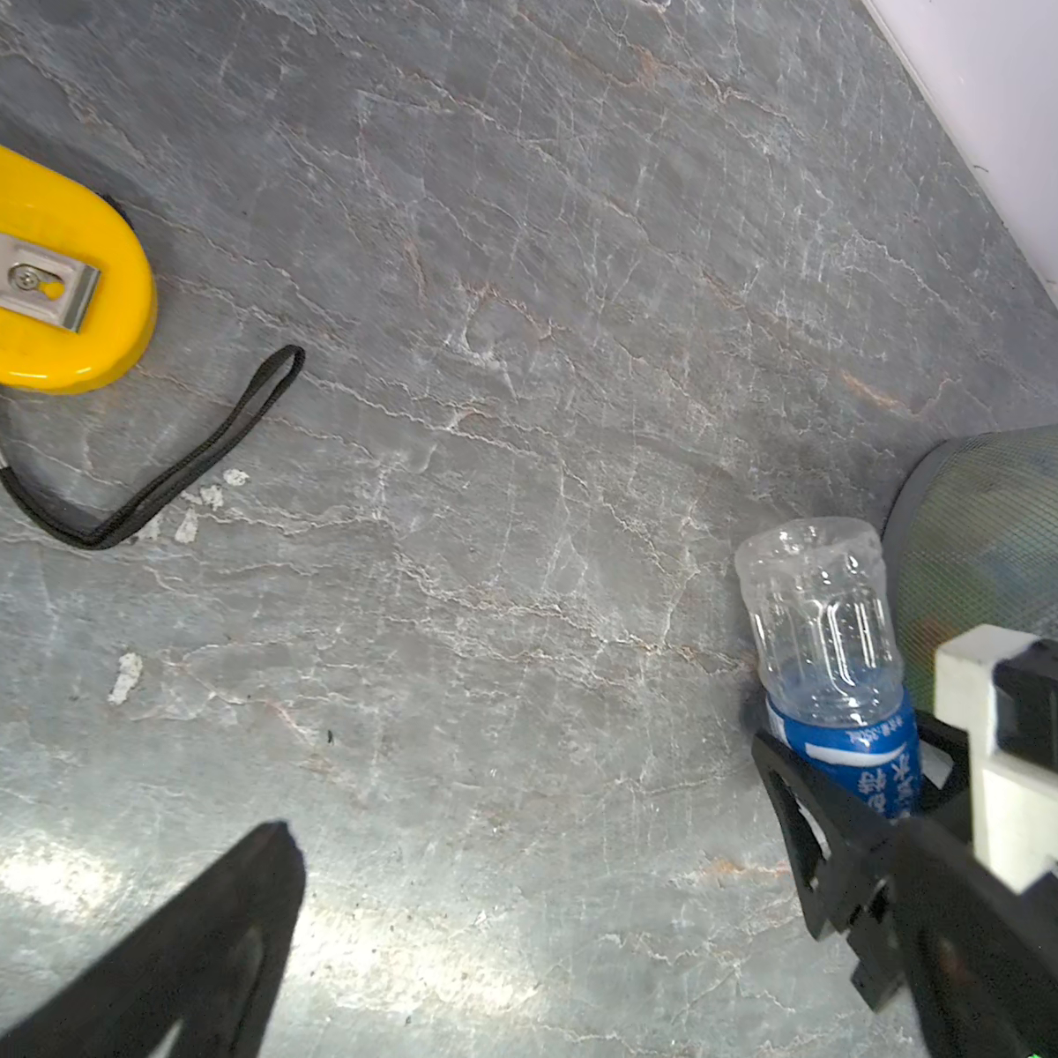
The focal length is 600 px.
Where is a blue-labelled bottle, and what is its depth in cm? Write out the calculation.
Position in the image: (820, 622)
Edges: (763, 685), (901, 657)
Size in the image = √((901 - 763)² + (685 - 657)²) = 141 px
True size ≈ 5.8 cm
Distance = focal length × true size / size in the image = 600 × 5.8 / 141 = 24.7 cm
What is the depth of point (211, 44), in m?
0.201
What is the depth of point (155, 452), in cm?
19.5
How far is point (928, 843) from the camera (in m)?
0.085
